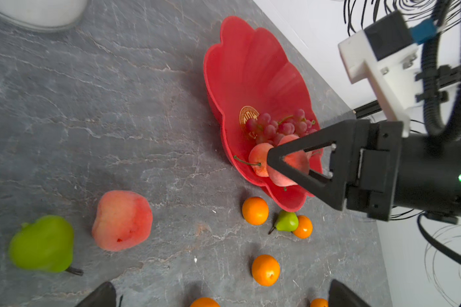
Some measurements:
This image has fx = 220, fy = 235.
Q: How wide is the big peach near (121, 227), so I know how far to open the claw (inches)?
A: roughly 1.5 inches
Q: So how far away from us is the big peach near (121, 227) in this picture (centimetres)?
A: 14.9 centimetres, roughly.
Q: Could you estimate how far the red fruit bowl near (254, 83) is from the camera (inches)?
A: Its depth is about 14.3 inches.
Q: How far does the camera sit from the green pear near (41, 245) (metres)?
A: Roughly 0.126 metres.
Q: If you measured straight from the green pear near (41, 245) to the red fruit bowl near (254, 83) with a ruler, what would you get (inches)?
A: The distance is about 13.0 inches.
